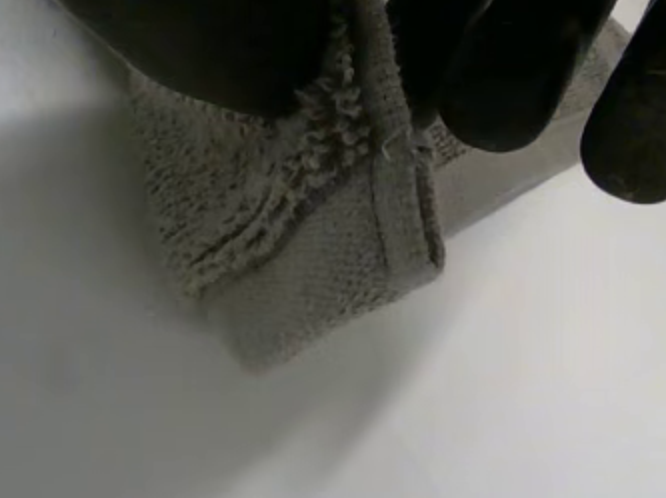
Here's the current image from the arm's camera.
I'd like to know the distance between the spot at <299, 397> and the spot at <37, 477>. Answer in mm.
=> ~57 mm
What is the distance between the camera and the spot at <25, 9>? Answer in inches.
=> ~7.2 in
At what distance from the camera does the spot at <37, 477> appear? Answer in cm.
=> ~14.0 cm
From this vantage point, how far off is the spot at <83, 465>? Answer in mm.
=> ~145 mm
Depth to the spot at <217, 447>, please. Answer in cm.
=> ~16.1 cm
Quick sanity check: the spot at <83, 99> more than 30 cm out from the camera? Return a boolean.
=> False
